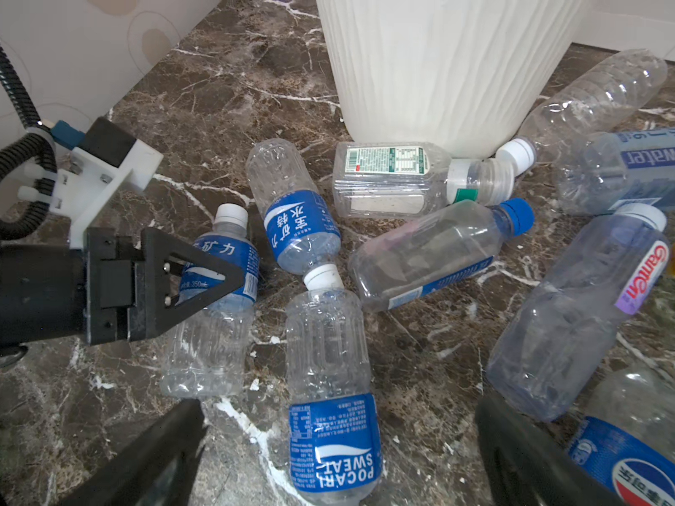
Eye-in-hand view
nearer to lens (the point at (x=9, y=138) / the point at (x=637, y=273)) ... The point at (x=637, y=273)
the point at (x=527, y=456) camera distance ... 69 millimeters
the point at (x=198, y=82) camera depth ... 441 millimeters
far object the point at (x=214, y=382) vs the point at (x=621, y=294) ... The point at (x=214, y=382)
the point at (x=448, y=458) depth value ... 215 millimeters
estimated 3D distance, the point at (x=621, y=294) to the point at (x=448, y=458) ... 164 millimeters
